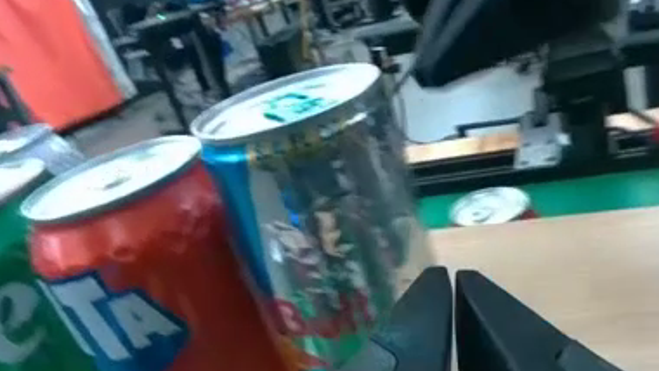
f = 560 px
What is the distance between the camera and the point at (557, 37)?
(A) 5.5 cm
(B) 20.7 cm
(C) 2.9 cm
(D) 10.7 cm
B
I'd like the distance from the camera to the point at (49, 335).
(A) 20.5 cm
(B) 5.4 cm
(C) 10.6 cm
A
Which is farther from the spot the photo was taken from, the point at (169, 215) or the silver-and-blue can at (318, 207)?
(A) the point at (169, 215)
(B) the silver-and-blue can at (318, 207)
A
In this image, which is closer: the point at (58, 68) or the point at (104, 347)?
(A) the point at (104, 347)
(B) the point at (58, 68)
A
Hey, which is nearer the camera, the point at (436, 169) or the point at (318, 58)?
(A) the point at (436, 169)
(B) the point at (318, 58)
A
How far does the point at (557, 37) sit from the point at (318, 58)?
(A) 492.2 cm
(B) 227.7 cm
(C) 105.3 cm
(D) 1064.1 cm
A
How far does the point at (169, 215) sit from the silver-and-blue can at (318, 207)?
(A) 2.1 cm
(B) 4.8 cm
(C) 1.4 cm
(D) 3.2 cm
B
